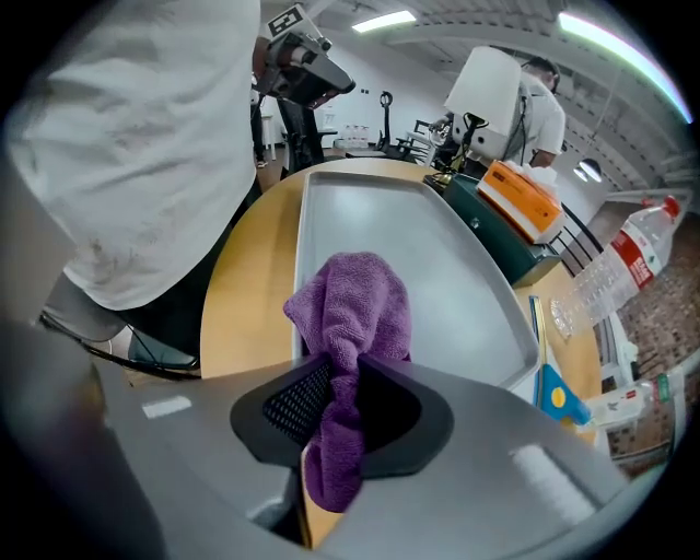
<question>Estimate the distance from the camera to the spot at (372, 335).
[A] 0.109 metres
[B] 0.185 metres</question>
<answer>A</answer>
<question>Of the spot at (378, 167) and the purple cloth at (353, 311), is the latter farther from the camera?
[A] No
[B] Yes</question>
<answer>A</answer>
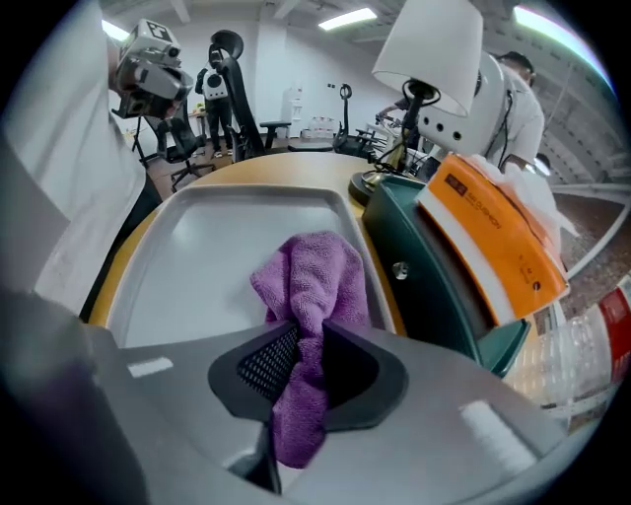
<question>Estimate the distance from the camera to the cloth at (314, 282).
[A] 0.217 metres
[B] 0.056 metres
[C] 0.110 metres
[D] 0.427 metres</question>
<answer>C</answer>
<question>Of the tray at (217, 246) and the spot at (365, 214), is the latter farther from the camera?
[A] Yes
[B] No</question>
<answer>A</answer>
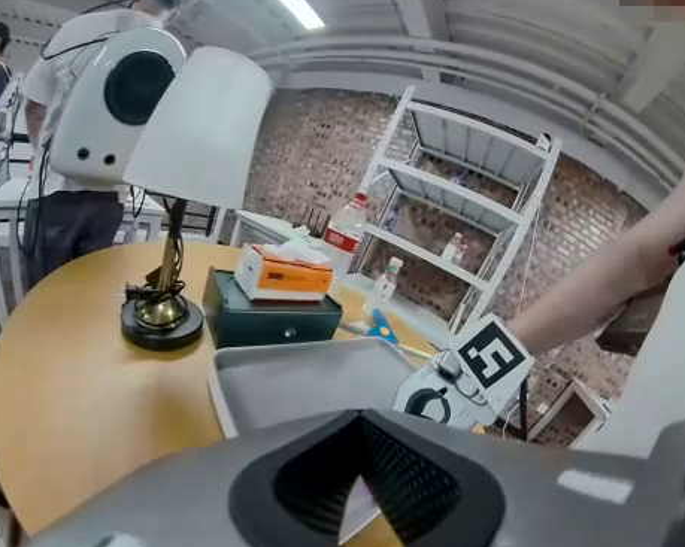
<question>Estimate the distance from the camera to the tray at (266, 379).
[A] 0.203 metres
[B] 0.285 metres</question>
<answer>B</answer>
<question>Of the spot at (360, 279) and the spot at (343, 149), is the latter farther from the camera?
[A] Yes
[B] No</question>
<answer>A</answer>
